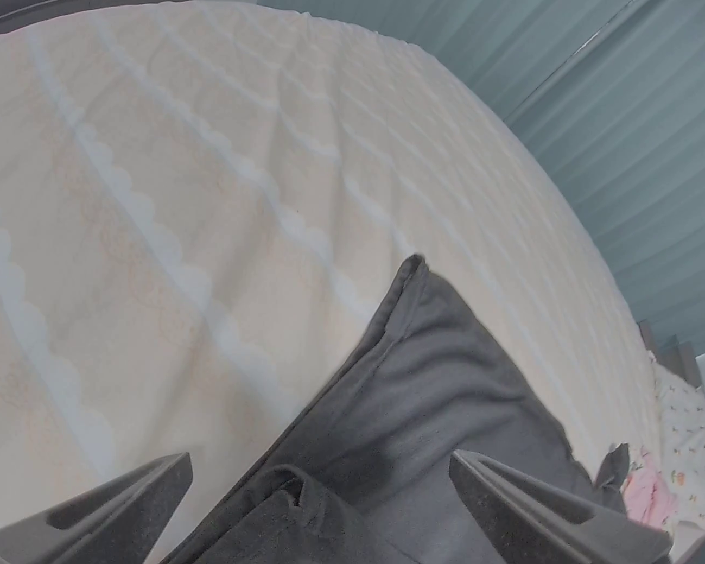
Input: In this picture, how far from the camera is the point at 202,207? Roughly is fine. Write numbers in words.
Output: fifteen centimetres
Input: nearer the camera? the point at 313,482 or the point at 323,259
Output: the point at 313,482
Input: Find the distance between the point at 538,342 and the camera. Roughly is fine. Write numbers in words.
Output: twenty-nine centimetres
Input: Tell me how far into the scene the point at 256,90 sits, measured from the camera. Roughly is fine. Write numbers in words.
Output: twenty-four centimetres
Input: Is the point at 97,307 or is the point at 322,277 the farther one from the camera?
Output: the point at 322,277
